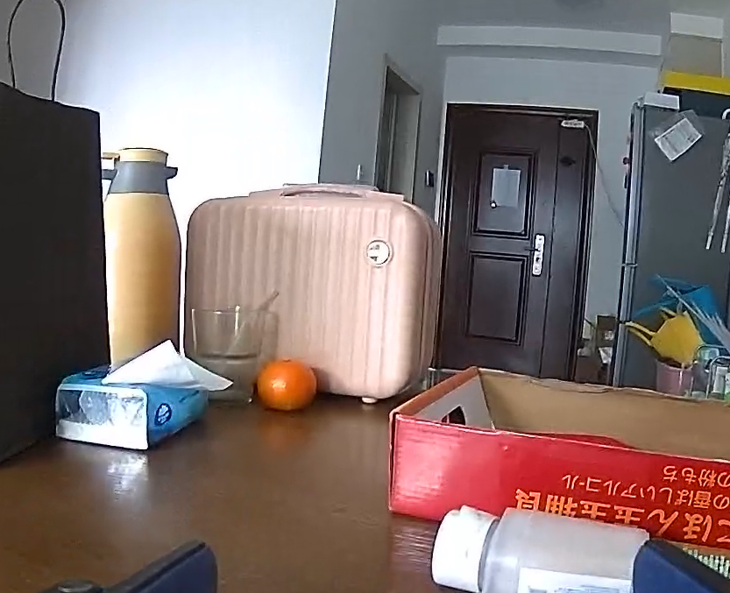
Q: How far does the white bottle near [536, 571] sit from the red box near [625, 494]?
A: roughly 114 millimeters
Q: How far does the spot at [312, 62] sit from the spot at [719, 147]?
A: roughly 2051 millimeters
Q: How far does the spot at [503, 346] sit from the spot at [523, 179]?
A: roughly 1336 millimeters
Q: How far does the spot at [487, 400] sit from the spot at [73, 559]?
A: roughly 424 millimeters
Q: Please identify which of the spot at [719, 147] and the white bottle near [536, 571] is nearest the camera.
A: the white bottle near [536, 571]
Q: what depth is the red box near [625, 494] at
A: roughly 373 millimeters
